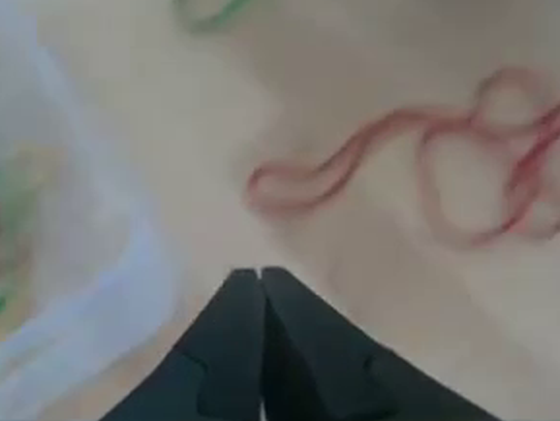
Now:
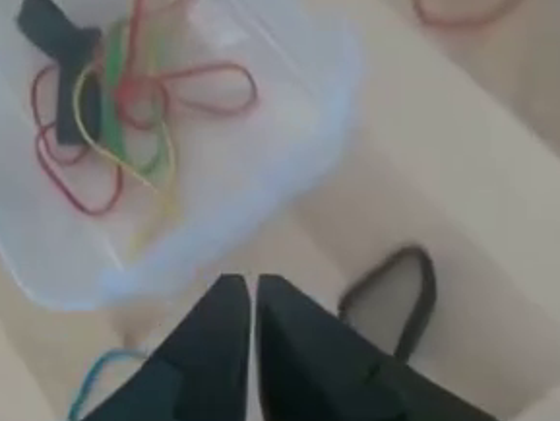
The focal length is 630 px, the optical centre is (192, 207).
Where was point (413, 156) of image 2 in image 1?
hidden
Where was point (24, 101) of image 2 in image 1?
out of view
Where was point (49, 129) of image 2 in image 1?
out of view
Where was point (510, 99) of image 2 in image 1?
[321, 281]
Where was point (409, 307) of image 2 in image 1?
out of view
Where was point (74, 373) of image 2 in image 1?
out of view
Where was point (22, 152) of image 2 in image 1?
out of view
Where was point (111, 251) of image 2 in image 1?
out of view
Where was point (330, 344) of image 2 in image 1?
on the gripper
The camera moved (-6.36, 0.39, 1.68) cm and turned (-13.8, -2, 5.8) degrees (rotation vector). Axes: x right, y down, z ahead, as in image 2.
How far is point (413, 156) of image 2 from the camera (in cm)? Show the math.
Same point in image 1: hidden, so can't triangulate
Estimated depth ≈ 26.0 cm
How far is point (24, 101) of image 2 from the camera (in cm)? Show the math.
Same point in image 1: out of view, so can't triangulate
Estimated depth ≈ 32.8 cm
